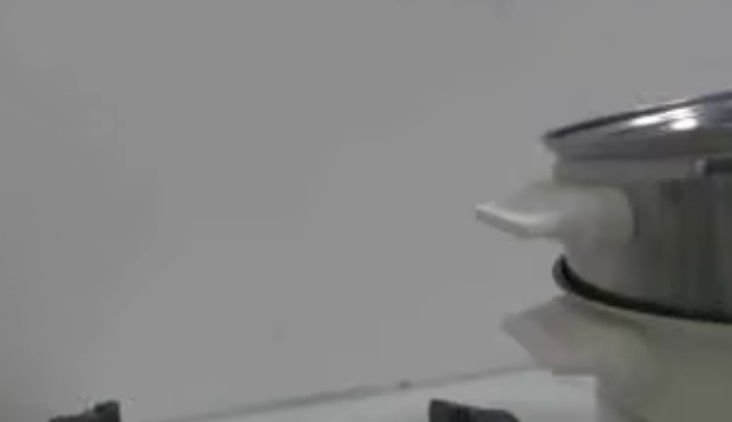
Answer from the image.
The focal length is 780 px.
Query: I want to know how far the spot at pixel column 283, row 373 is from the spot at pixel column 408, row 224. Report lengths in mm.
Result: 177
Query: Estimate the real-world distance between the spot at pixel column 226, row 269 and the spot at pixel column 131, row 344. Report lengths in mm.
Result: 114
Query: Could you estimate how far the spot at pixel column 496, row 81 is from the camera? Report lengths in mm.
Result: 692
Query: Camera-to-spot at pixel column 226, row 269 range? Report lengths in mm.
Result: 690
